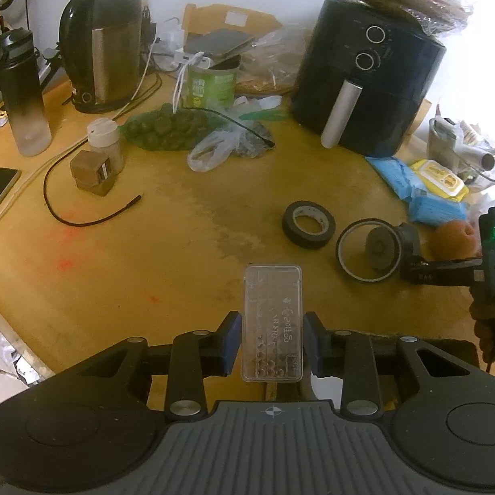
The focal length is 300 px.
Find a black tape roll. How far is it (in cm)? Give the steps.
Pixel: (312, 241)
Edges: (284, 213), (331, 236)
Apparent size = sqrt((331 - 284)^2 + (236 - 213)^2) = 52 px
True size ≈ 7.1 cm
Distance = focal length * true size / apparent size = 300 * 7.1 / 52 = 41.0 cm
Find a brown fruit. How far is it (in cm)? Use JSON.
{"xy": [452, 241], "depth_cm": 41.1}
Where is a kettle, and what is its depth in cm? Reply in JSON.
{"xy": [99, 32], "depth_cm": 36.1}
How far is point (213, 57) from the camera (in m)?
0.403
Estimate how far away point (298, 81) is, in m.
0.533
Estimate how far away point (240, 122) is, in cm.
47.3
